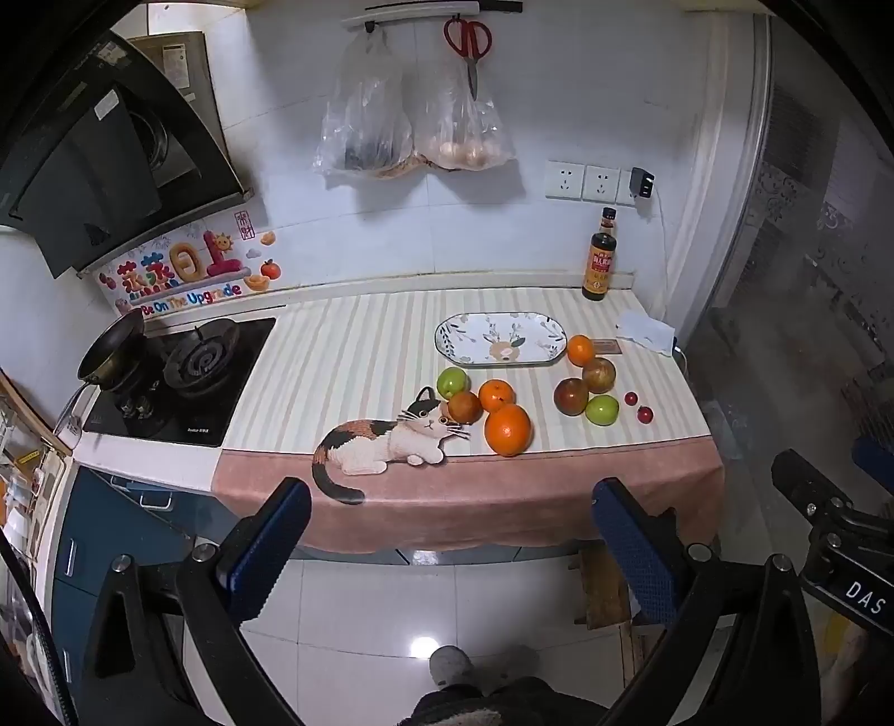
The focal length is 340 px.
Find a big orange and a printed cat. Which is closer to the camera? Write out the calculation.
Big orange: pixel (507, 427), depth ≈ 50.8 cm
Printed cat: pixel (361, 447), depth ≈ 56.3 cm
Comparison: 50.8 < 56.3
Closer: big orange
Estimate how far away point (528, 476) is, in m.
0.515
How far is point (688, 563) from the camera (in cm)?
6.1
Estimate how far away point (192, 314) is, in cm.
86.2
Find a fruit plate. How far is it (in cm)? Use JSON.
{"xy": [467, 339], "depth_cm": 71.6}
